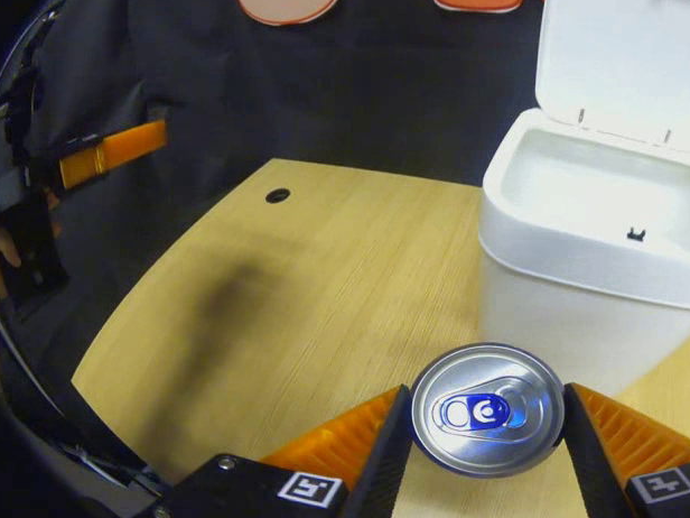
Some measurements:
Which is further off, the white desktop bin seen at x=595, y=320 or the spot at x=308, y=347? The spot at x=308, y=347 is the more distant one.
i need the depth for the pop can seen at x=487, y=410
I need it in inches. 4.6 inches, roughly.
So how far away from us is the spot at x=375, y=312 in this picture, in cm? Looks like 45.9 centimetres.
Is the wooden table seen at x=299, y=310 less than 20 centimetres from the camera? no
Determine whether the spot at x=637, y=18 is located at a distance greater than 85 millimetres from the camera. yes
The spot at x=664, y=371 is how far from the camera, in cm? Roughly 28.2 centimetres.
